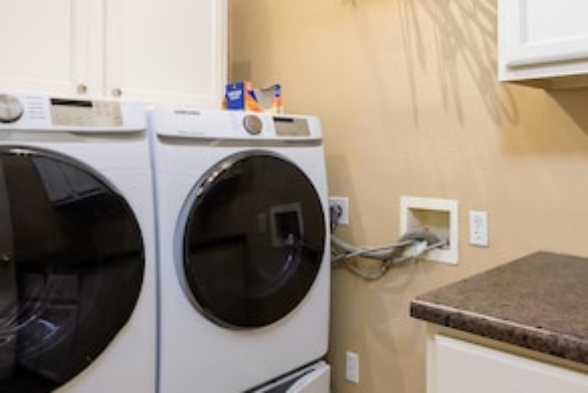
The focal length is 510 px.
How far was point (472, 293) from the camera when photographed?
1.12 m

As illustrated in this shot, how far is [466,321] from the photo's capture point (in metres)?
1.00

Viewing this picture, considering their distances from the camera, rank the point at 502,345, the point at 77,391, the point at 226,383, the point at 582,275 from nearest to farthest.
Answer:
the point at 502,345, the point at 582,275, the point at 77,391, the point at 226,383

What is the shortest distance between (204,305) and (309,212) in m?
0.48

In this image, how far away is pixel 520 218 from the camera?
1.53 meters

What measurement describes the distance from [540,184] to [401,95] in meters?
0.63

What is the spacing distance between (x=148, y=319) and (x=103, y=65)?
33.7 inches

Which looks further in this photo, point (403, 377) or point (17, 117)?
point (403, 377)

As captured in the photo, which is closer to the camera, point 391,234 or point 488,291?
point 488,291

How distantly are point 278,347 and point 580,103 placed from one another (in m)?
1.29

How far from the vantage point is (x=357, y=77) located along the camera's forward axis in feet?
6.65

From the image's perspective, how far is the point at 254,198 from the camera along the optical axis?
1.77 meters

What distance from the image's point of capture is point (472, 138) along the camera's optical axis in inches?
64.9

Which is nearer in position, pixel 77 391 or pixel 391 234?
pixel 77 391

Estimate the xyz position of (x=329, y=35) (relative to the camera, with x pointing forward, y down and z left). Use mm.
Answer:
(2120, -683, -162)

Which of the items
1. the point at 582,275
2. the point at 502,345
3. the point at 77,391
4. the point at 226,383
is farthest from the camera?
the point at 226,383

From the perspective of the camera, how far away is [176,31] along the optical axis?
79.2 inches

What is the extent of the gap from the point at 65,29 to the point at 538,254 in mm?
1634

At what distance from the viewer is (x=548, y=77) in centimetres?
117

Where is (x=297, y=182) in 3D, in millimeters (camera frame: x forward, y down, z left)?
(1871, -58, -31)

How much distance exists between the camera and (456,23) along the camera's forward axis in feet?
5.42

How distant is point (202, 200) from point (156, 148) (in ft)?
0.67

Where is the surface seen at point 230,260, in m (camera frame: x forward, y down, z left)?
(1.73, 0.19, 0.18)
